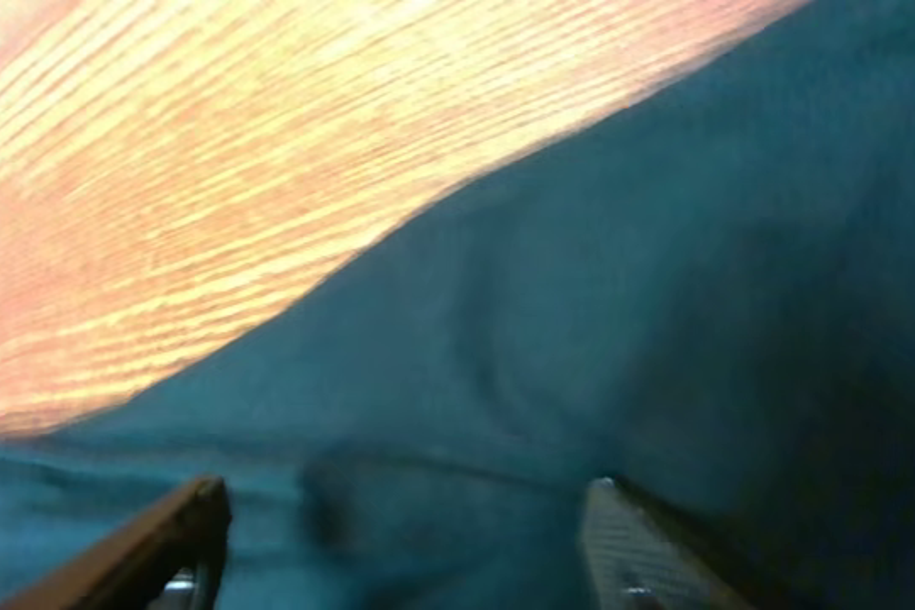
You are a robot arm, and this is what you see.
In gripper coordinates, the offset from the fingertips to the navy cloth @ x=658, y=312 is 4 centimetres right, 3 centimetres up and 2 centimetres forward.
